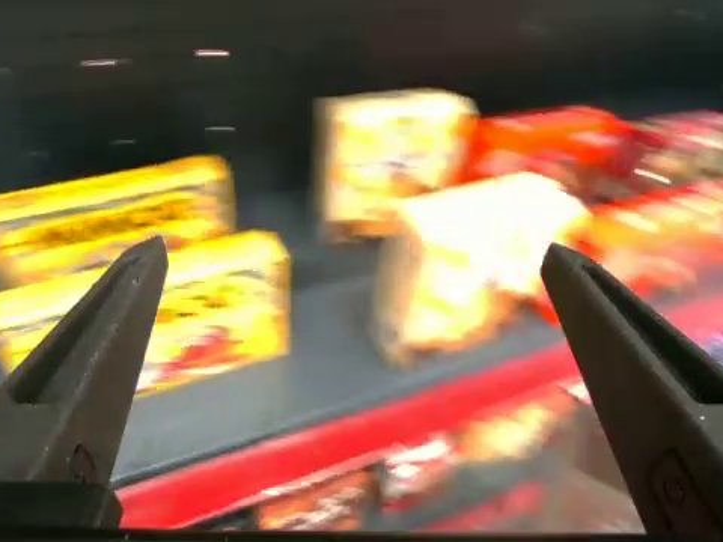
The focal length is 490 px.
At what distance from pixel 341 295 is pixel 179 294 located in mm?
209

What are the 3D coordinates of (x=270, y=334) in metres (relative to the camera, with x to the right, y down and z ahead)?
(-0.076, 0.053, 0.405)

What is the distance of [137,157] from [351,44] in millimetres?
249

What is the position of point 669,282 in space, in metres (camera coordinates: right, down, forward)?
(0.313, 0.012, 0.526)

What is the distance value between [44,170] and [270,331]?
0.27 m

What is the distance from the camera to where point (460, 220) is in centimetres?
37.0

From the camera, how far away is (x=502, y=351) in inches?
18.45

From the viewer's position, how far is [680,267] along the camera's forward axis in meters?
0.51

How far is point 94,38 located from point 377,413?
1.288 ft

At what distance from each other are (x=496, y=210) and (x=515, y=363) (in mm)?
159

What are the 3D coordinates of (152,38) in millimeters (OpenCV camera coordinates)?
(-182, -203, 413)

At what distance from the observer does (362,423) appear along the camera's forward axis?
1.350 feet

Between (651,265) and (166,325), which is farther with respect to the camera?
(651,265)

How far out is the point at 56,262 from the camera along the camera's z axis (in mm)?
370

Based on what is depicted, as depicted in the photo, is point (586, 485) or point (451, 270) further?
point (586, 485)

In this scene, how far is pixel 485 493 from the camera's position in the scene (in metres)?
0.92

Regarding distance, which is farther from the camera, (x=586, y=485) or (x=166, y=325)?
(x=586, y=485)

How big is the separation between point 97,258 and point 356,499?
1.738 feet

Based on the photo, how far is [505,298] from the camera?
0.43m

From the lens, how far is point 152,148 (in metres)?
0.48

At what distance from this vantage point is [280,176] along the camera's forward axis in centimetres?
58.1
